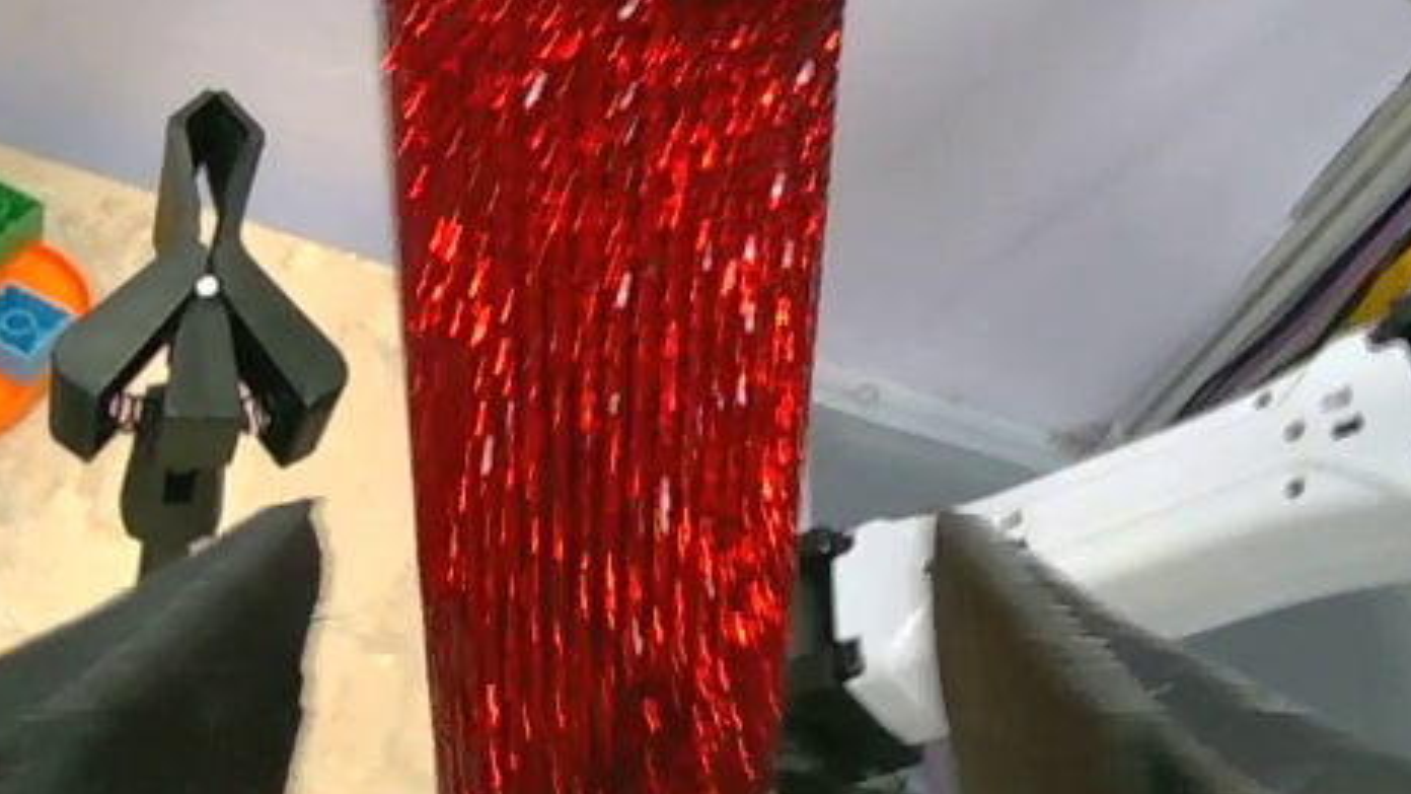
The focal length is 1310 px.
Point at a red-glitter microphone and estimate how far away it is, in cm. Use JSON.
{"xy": [612, 53], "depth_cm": 9.9}
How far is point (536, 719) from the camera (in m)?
0.123
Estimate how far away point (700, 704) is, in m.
0.123
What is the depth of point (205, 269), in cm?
24.6
